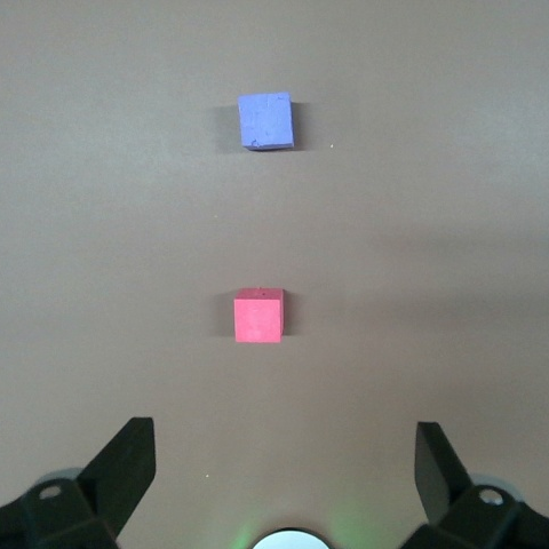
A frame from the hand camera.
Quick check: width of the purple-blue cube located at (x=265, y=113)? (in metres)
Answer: 0.06 m
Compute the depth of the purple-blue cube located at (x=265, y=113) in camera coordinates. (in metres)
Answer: 0.53 m
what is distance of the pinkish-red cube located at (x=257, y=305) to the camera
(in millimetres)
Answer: 574 mm
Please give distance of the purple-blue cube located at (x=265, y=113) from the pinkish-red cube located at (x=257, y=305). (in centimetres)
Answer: 24 cm
